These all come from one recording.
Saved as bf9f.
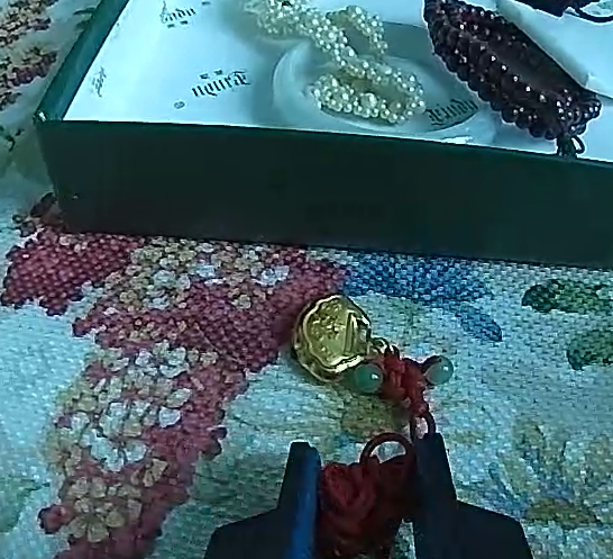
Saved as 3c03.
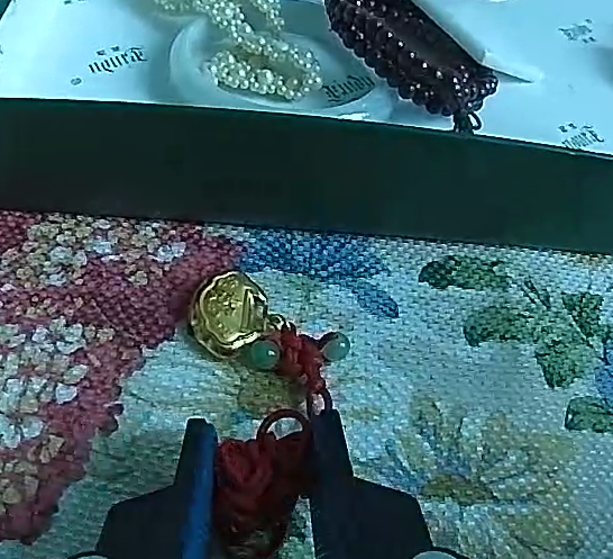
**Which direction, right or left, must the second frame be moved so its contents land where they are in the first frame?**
Right

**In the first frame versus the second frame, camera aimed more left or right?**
Left

